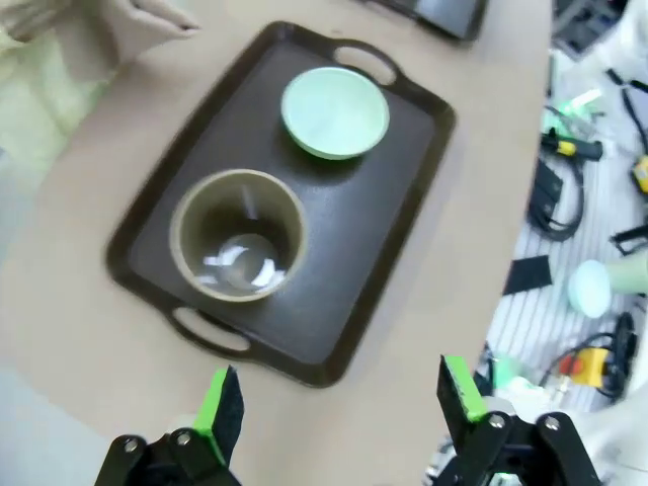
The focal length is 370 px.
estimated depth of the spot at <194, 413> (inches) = 13.7
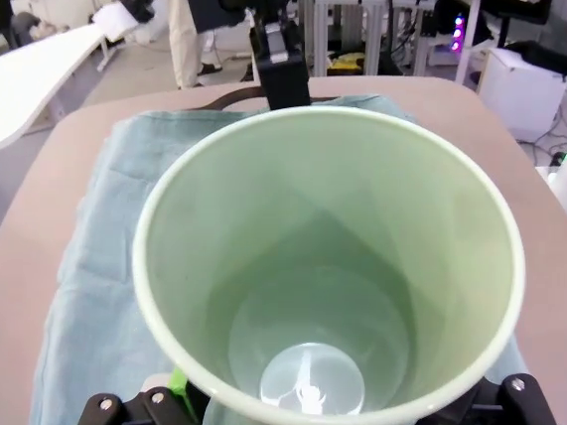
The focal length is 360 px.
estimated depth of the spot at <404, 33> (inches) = 81.3
